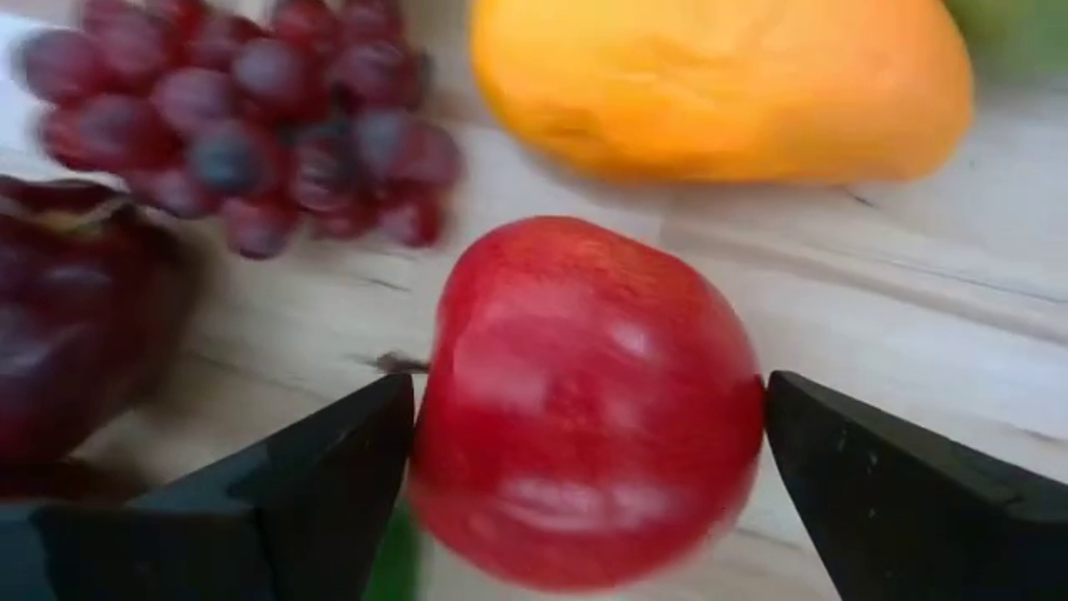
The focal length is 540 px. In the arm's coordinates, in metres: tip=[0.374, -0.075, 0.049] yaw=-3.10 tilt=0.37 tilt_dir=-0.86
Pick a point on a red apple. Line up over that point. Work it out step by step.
Red apple: at (583, 401)
Going straight down, the gripper lands at: (587, 394)
Offset right in the image ~ 0.001 m
Offset up in the image ~ 0.003 m
Image right, in the arm's axes = (cos(yaw), sin(yaw)) = (cos(-3.10), sin(-3.10)) = (-0.999, -0.042)
Image up, in the arm's axes = (-sin(yaw), cos(yaw)) = (0.042, -0.999)
Move = offset right * image right + offset up * image up = 0.001 * (-0.999, -0.042) + 0.003 * (0.042, -0.999) = (-0.001, -0.003) m
Goal = tip + move = (0.374, -0.075) + (-0.001, -0.003) = (0.373, -0.078) m
Distance to move = sqrt((-0.001)**2 + (-0.003)**2) = 0.003 m
Lined up before moving (within 0.02 m)? 0.003 < 0.02, so yes
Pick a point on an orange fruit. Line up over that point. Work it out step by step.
Orange fruit: at (718, 84)
Going straight down, the gripper lands at: (587, 394)
Offset right in the image ~ 0.025 m
Offset up in the image ~ 0.064 m
Image right, in the arm's axes = (cos(yaw), sin(yaw)) = (cos(-3.10), sin(-3.10)) = (-0.999, -0.042)
Image up, in the arm's axes = (-sin(yaw), cos(yaw)) = (0.042, -0.999)
Move = offset right * image right + offset up * image up = 0.025 * (-0.999, -0.042) + 0.064 * (0.042, -0.999) = (-0.022, -0.065) m
Goal = tip + move = (0.374, -0.075) + (-0.022, -0.065) = (0.352, -0.140) m
Distance to move = sqrt((-0.022)**2 + (-0.065)**2) = 0.069 m
Lined up before moving (within 0.02 m)? 0.069 >= 0.02, so no
